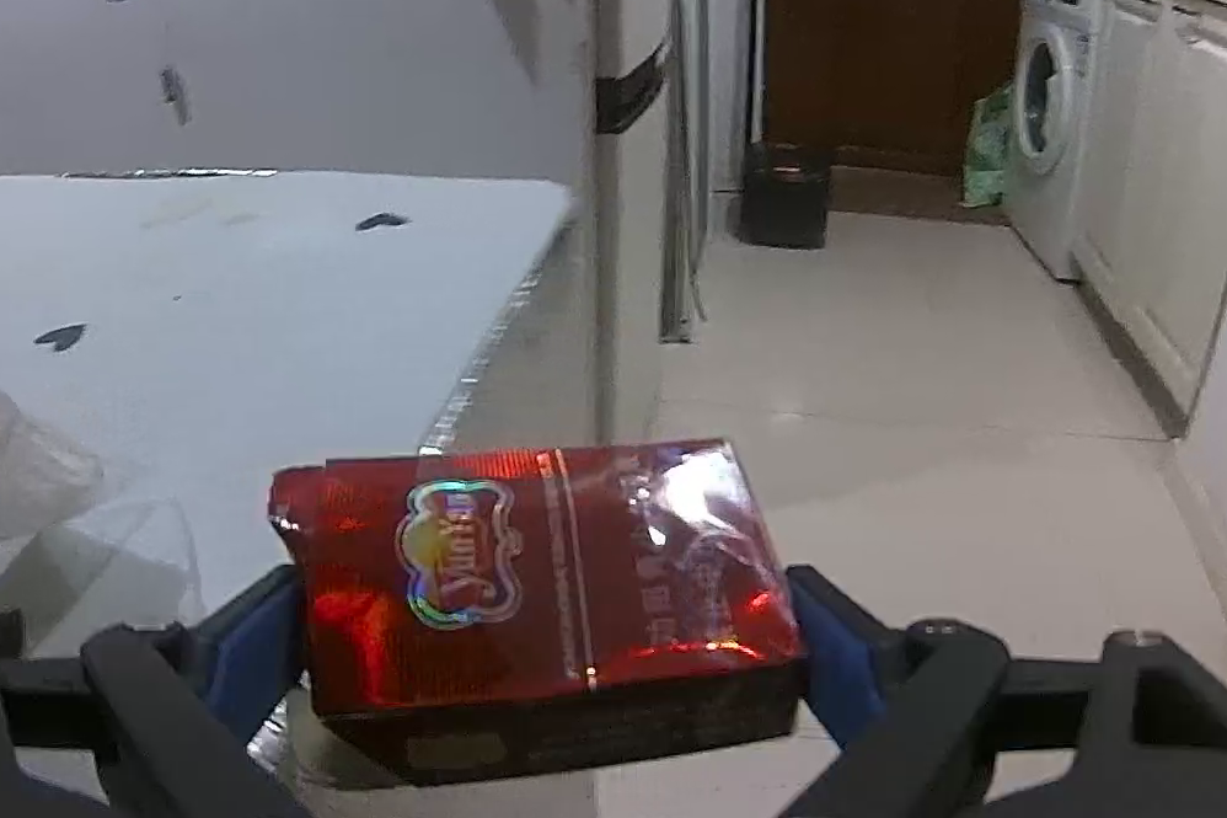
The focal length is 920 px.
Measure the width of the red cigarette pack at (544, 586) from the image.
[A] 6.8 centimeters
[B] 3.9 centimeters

[A]

